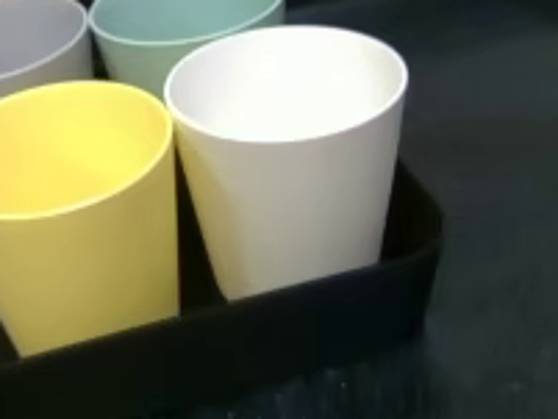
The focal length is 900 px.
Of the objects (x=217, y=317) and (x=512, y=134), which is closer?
(x=217, y=317)

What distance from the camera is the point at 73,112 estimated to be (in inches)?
11.72

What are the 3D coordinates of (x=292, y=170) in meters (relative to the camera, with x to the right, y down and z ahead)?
(0.003, -0.012, 0.264)

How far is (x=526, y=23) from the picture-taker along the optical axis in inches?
19.43

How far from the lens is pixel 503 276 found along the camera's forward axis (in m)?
0.338

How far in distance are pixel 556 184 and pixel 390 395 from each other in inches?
5.14

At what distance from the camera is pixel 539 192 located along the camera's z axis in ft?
1.233

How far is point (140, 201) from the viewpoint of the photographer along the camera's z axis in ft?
0.838

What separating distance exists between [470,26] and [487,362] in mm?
244

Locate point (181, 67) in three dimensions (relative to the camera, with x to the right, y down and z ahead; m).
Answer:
(-0.032, -0.047, 0.293)

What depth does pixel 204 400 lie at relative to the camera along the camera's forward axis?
0.981 feet

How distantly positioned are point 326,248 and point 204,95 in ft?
0.216

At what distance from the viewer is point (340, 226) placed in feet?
0.928

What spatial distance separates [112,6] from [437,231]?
6.42 inches

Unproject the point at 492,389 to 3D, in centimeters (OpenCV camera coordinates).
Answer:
(6.5, 5.6, 29.7)

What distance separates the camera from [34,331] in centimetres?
27.6

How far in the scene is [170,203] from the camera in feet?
0.904

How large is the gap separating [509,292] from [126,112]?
149mm

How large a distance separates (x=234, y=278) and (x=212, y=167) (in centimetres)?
4.6
